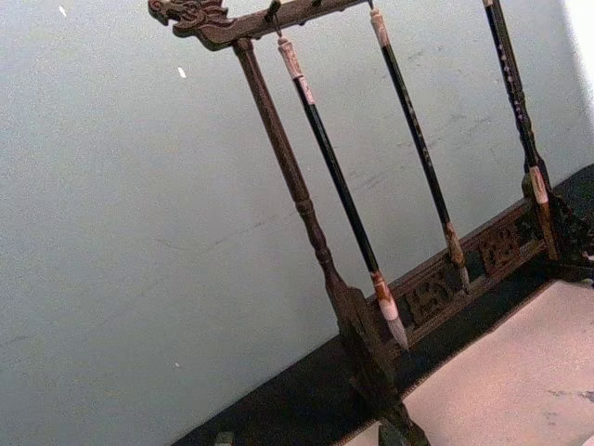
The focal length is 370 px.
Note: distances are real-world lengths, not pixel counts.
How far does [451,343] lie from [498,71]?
0.38 meters

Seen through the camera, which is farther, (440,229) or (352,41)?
(440,229)

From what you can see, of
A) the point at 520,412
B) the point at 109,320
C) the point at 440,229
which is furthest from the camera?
the point at 440,229

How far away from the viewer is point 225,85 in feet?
1.24

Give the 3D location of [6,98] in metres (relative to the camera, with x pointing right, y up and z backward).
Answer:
(-0.255, 0.104, -0.315)

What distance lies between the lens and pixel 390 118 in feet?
1.48

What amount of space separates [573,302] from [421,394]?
16.9cm

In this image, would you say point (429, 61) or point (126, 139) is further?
point (429, 61)

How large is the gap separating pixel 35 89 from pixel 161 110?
105mm

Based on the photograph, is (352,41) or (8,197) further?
(352,41)

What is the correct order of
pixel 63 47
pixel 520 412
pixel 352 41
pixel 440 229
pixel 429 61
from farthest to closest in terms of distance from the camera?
pixel 440 229, pixel 429 61, pixel 352 41, pixel 63 47, pixel 520 412

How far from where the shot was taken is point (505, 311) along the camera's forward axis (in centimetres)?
36.3

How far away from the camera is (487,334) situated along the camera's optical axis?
34.6cm

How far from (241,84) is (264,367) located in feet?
1.06

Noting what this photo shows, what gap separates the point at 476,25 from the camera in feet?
1.56

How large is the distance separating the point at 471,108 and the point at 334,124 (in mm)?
205

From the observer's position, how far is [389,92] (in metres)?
0.44

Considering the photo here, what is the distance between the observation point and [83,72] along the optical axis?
33.3cm

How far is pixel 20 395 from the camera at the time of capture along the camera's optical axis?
1.150 ft

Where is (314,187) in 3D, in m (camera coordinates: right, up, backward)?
(0.018, 0.035, -0.427)

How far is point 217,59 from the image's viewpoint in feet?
1.22

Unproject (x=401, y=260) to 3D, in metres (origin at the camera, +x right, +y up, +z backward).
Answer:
(0.136, -0.057, -0.482)

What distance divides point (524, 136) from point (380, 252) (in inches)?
8.26
